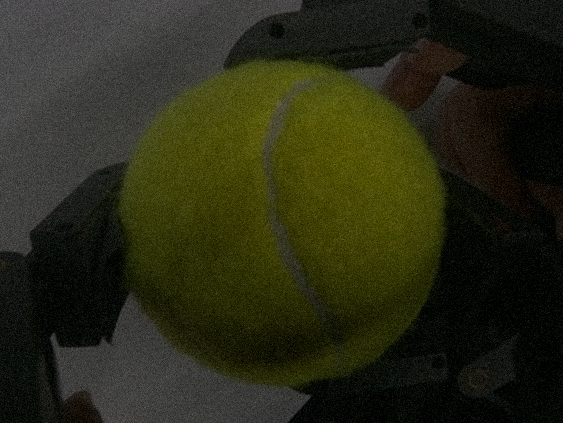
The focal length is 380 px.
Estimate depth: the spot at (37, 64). 5.1 in
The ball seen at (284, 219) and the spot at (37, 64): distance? 4.9 in
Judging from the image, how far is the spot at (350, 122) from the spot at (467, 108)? 4.4 in
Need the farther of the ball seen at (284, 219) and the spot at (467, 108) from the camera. The spot at (467, 108)
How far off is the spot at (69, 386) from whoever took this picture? 5.9 in
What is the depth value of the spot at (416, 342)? 3.5 in
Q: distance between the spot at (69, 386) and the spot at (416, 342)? 5.4 in
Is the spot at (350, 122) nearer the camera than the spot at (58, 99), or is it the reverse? The spot at (350, 122)
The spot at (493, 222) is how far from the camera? 3.1 in
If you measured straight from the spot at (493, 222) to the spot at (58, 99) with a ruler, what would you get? 5.6 in
